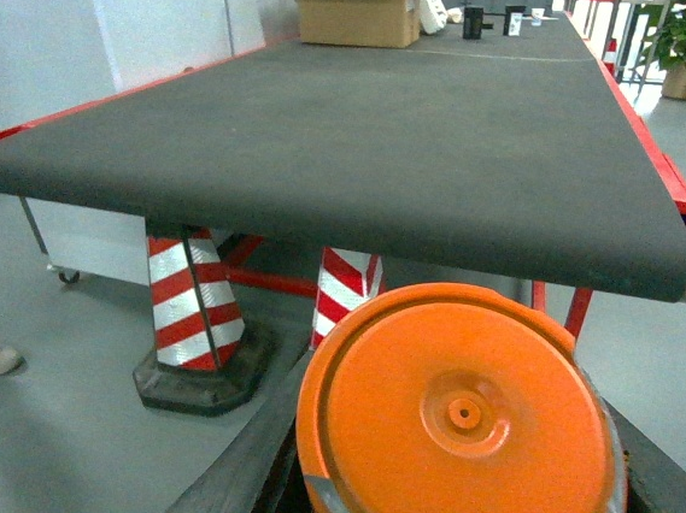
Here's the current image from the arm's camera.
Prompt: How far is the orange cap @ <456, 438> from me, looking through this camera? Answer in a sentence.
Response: The camera is separated from the orange cap @ <456, 438> by 64 millimeters.

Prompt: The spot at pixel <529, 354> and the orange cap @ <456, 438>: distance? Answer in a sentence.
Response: The direct distance between the spot at pixel <529, 354> and the orange cap @ <456, 438> works out to 16 millimeters.

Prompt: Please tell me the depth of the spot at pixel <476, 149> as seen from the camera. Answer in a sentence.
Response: Seen from the camera, the spot at pixel <476, 149> lies at a depth of 917 millimeters.

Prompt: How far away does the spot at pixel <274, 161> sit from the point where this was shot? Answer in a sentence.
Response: From where the picture was taken, the spot at pixel <274, 161> is about 882 millimeters away.

